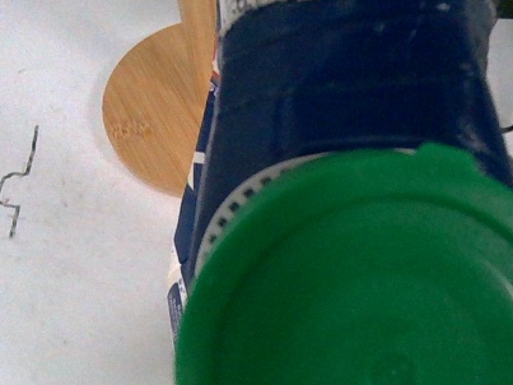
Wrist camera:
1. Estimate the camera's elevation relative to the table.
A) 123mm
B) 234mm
B)
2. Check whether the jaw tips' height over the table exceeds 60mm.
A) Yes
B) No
A)
